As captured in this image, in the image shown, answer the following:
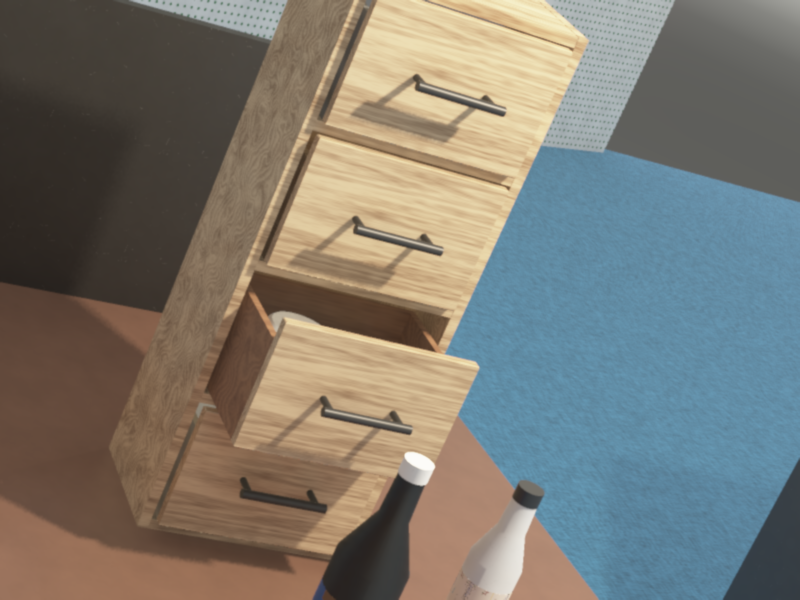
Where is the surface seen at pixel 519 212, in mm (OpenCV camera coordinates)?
(380, -278, 6208)

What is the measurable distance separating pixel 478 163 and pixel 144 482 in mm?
509

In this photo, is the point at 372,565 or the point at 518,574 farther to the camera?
the point at 518,574

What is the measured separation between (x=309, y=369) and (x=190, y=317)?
0.21 meters

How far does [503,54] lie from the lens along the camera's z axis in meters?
1.99

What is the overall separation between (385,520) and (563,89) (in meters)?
0.51

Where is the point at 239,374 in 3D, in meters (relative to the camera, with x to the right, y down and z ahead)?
(-0.166, 0.077, 2.020)

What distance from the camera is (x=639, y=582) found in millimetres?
4114

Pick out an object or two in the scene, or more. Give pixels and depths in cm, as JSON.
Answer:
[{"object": "bottle", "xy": [499, 550], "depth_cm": 205.7}]

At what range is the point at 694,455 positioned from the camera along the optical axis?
193.16 inches

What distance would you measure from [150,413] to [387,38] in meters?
0.52

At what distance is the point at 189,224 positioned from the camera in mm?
2619

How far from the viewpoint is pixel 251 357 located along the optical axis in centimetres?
200.2

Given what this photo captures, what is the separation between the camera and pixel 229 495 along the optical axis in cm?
213.4

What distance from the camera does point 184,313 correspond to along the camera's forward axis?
2.14m

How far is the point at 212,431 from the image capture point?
208.8cm

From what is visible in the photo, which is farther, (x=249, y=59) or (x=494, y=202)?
(x=249, y=59)
